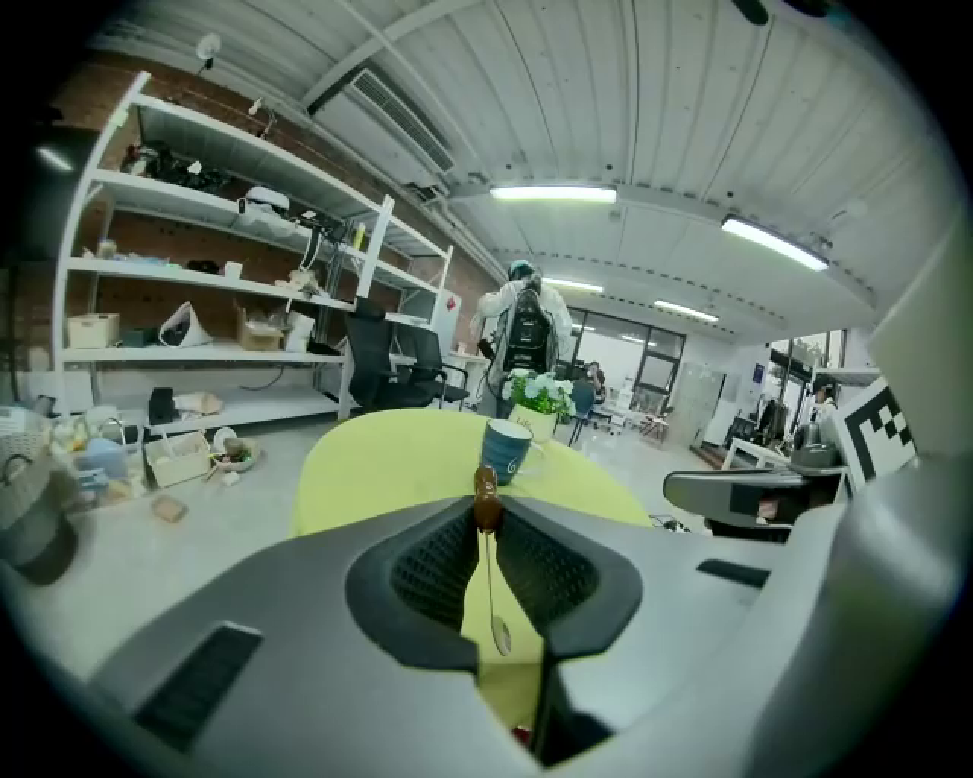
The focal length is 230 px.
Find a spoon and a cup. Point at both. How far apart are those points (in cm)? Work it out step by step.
Spoon: at (490, 584), depth ≈ 19.9 cm
Cup: at (508, 449), depth ≈ 35.1 cm
Gap across the image ≈ 11.5 cm
Depth gap = 35.1 − 19.9 = 15.2 cm
Distance = √(gap across the image² + depth gap²) = √(11.5² + 15.2²) = 19.1 cm
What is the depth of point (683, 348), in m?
4.45
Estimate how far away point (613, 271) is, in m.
3.72
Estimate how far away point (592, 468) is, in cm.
54.7
